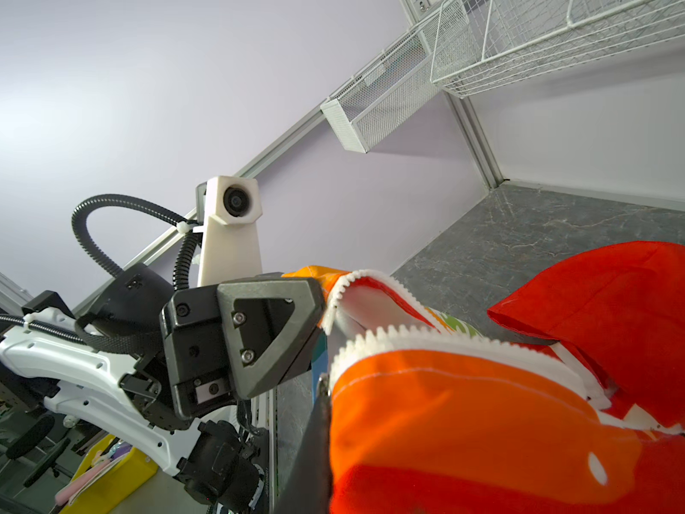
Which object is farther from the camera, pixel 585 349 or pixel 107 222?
pixel 107 222

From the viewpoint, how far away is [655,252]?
28.3 centimetres

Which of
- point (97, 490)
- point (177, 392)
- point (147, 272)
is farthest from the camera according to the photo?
point (97, 490)

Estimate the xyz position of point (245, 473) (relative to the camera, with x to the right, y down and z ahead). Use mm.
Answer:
(-155, 324, 466)

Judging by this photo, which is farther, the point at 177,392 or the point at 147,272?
the point at 147,272

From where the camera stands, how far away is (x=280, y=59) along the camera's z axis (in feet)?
1.95

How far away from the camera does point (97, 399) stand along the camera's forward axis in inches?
14.68

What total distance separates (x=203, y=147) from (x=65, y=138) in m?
0.26

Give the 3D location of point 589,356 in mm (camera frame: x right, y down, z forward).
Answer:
(247, 93, 299)

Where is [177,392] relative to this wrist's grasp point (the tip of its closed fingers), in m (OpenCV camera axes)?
(-0.089, 0.024, 0.066)

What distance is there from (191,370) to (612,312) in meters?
0.38

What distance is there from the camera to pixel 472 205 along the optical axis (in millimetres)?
785

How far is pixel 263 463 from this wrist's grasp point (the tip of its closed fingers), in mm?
537

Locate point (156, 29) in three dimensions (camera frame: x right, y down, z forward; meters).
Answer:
(-0.362, -0.413, 0.534)

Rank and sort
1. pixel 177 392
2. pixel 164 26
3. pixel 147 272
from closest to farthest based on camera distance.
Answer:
pixel 177 392, pixel 147 272, pixel 164 26

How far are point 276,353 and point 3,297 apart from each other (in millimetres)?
782

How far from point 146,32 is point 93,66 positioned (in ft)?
0.39

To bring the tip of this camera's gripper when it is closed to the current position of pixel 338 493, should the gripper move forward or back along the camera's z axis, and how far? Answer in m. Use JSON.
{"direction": "back", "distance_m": 0.036}

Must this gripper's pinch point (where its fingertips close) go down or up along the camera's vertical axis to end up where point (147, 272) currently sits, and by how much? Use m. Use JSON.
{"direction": "up", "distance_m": 0.036}

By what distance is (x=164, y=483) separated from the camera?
0.65m

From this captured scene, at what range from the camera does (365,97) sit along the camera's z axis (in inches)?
24.62

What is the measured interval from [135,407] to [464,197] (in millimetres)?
775

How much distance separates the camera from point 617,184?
1.643ft

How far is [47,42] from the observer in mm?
501

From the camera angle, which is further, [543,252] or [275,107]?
[275,107]

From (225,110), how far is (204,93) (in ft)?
0.16

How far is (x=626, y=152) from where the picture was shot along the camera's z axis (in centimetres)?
45.6
